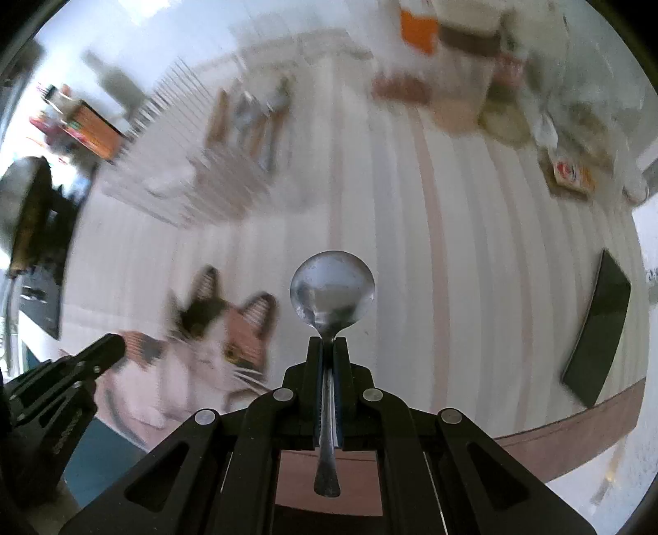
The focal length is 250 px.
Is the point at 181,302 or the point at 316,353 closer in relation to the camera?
the point at 316,353

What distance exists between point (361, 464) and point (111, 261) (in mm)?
402

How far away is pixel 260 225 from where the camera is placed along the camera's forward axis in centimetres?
22.9

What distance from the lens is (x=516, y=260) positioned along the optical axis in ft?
0.59

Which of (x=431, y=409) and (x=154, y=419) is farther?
(x=154, y=419)

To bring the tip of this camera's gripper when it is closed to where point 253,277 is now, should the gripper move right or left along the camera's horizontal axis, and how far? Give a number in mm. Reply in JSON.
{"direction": "left", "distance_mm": 67}

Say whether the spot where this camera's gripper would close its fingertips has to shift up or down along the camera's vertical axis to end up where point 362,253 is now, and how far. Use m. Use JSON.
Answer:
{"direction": "up", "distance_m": 0.058}

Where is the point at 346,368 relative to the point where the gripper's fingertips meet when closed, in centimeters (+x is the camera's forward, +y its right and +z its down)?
(-3.7, 0.6, -0.3)

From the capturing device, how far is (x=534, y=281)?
173 millimetres

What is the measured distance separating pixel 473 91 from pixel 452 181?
0.10 meters

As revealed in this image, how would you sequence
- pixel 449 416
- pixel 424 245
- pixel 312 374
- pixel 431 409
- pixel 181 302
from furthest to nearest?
pixel 181 302
pixel 424 245
pixel 431 409
pixel 312 374
pixel 449 416

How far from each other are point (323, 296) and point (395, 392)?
109mm

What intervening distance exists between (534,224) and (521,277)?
6.0 cm

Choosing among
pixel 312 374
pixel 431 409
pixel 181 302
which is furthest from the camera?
pixel 181 302

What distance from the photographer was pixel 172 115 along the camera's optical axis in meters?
0.32

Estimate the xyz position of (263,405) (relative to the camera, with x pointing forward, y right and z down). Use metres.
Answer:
(0.072, -0.020, 0.040)

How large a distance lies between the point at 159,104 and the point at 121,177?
16.5 cm

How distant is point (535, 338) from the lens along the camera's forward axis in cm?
16.3

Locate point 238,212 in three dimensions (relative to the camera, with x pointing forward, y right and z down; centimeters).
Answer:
(23.7, -8.9, -6.8)

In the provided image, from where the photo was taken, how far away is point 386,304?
0.20 meters

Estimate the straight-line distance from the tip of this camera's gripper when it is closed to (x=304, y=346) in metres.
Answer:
0.07

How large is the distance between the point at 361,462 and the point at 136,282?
313 mm

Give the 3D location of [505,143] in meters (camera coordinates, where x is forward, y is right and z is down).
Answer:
(0.202, 0.203, -0.156)

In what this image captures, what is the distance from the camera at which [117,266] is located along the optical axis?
263 mm

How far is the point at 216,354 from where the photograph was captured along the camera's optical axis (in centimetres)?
21.0

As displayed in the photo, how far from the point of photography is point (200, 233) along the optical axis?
241 mm

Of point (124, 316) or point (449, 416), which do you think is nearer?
point (449, 416)
